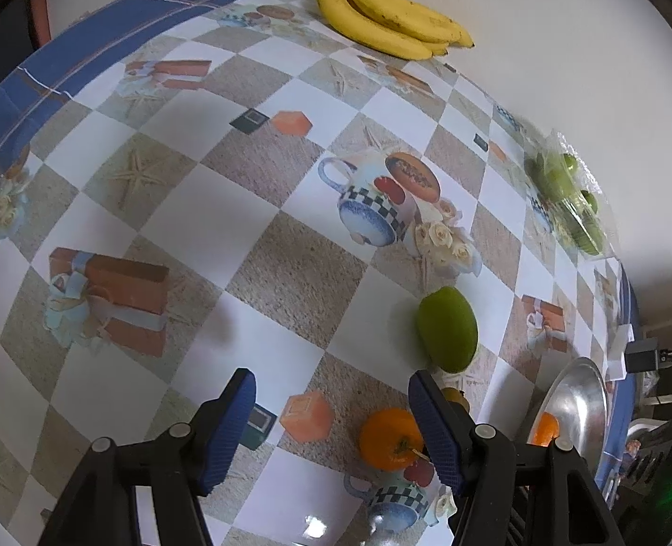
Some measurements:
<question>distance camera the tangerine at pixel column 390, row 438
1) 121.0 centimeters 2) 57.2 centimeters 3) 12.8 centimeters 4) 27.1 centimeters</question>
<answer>3</answer>
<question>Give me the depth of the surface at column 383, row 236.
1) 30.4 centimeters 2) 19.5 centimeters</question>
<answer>2</answer>
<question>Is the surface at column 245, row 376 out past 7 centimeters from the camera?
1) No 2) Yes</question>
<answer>2</answer>
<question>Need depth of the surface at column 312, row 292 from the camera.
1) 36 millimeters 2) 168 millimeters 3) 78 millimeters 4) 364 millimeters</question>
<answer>2</answer>
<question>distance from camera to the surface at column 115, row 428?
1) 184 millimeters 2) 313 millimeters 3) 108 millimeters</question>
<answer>3</answer>
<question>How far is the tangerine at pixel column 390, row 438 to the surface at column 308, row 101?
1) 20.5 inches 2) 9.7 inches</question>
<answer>2</answer>
